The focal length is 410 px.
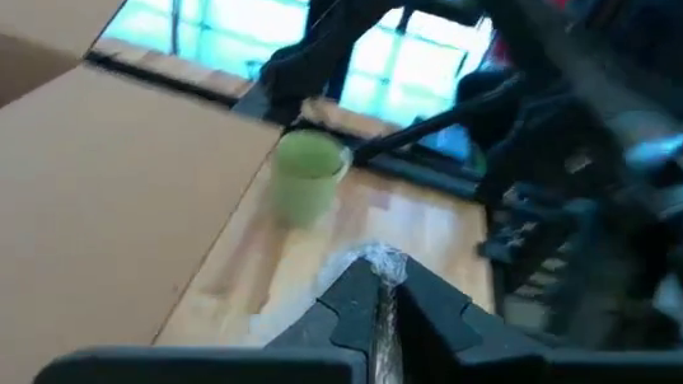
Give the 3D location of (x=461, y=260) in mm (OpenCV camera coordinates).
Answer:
(169, 96, 580)

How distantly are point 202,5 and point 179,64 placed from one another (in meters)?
2.231

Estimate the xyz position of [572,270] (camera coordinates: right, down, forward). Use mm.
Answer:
(158, 53, 277)

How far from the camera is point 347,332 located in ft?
0.204

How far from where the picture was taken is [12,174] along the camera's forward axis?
0.567 feet

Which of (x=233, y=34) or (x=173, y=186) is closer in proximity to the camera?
(x=173, y=186)

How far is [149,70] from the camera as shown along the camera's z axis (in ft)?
2.411

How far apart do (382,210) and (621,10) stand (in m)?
0.377

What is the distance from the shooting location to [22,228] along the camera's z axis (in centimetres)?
15.6

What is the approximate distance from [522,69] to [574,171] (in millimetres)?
90

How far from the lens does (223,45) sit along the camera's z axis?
102.73 inches

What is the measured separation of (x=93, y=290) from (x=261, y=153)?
0.351ft

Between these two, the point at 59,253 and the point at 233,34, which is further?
the point at 233,34

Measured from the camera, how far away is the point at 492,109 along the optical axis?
0.602 metres

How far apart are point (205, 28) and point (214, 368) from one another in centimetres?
297.0

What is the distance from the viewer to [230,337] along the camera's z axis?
42.5 cm

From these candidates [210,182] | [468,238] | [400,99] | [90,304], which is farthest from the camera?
[400,99]

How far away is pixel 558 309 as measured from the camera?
0.270 m

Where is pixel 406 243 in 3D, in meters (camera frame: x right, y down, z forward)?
(0.091, 0.073, 0.581)

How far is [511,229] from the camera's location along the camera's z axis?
68.0cm

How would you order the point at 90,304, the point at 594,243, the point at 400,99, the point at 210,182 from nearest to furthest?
1. the point at 90,304
2. the point at 210,182
3. the point at 594,243
4. the point at 400,99

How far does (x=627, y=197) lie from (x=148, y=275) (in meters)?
0.272

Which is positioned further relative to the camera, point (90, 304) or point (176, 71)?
point (176, 71)
